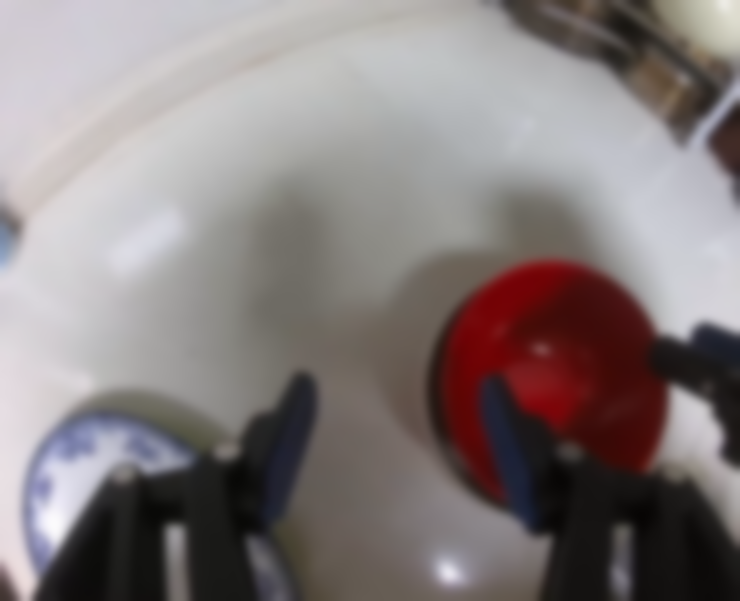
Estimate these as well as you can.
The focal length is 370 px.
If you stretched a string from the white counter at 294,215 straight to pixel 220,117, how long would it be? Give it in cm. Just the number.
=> 14.6
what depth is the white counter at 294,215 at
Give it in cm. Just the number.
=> 26.5
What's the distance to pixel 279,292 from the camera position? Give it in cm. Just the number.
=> 24.3
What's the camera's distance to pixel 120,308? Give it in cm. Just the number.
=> 23.3
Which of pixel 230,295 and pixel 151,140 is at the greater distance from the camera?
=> pixel 151,140
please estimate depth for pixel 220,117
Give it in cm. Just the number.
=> 30.3
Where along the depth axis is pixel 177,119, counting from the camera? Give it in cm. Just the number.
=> 30.3
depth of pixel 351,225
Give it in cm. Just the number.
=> 26.4
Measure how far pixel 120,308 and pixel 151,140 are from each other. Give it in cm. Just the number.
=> 17.3
